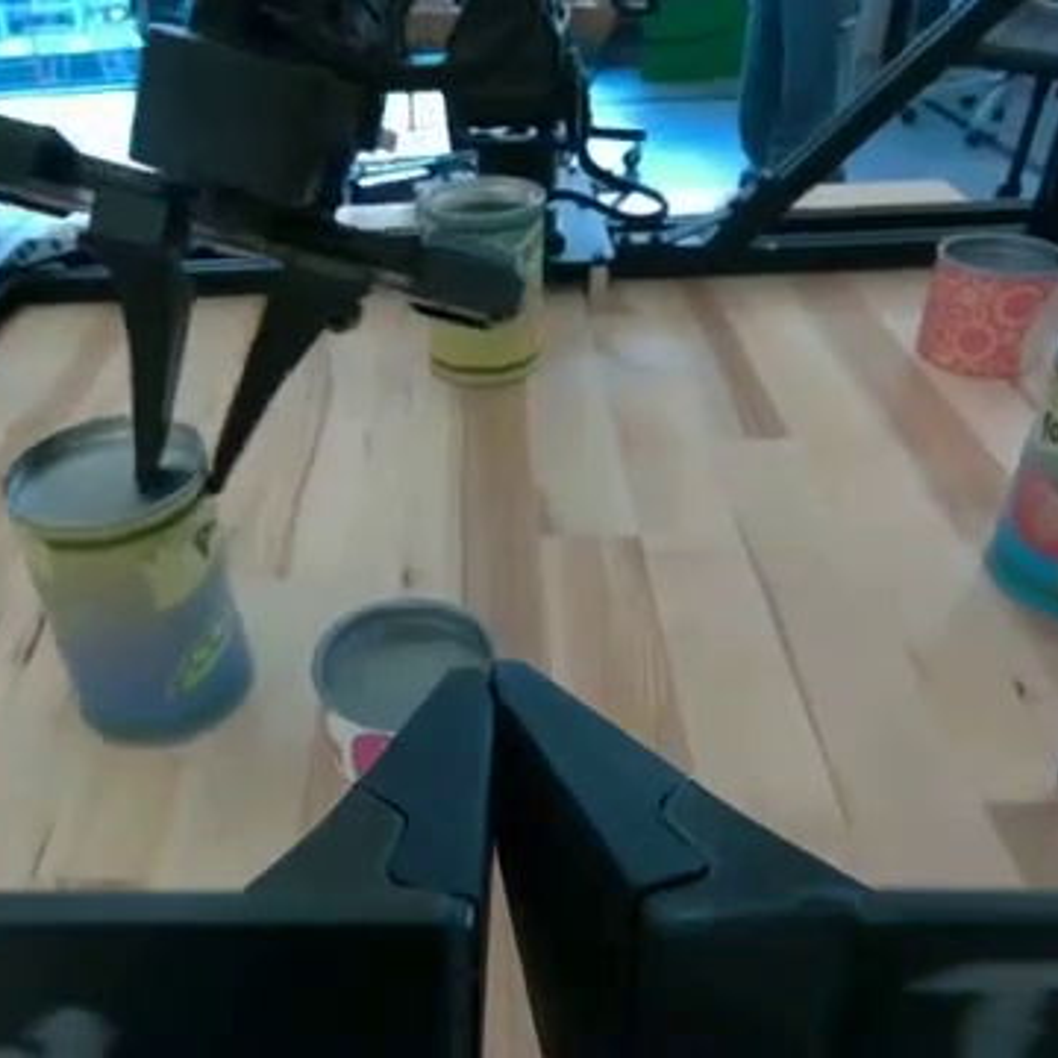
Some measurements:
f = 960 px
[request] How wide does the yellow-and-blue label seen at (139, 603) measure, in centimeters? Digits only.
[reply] 5.9
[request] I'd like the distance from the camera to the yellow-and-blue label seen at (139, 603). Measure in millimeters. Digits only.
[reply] 311
